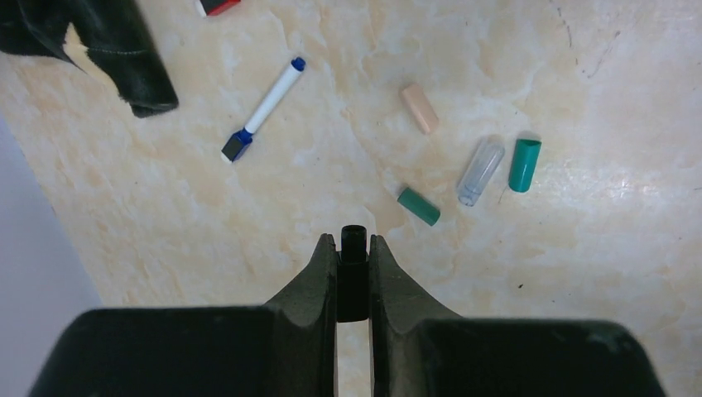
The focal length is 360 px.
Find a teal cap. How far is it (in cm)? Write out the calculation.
Pixel: (527, 148)
Endpoints: (517, 192), (529, 139)
Size in the image = sqrt((529 - 517)^2 + (192 - 139)^2) = 54 px
Physical size ≈ 3.2 cm
Depth = focal length * physical size / size in the image = 360 * 3.2 / 54 = 21.3 cm
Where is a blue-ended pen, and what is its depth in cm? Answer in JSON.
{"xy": [240, 141], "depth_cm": 27.4}
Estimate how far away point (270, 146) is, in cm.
28.1
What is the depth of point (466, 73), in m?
0.205
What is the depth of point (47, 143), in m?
0.398
